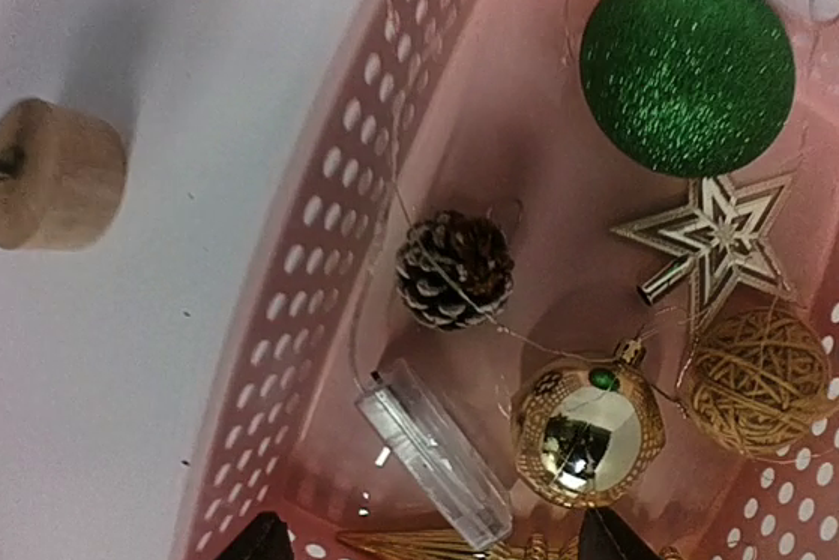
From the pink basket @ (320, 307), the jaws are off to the right as seen in the photo.
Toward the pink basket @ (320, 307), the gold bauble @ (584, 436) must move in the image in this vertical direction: up.
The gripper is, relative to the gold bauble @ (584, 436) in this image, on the left.
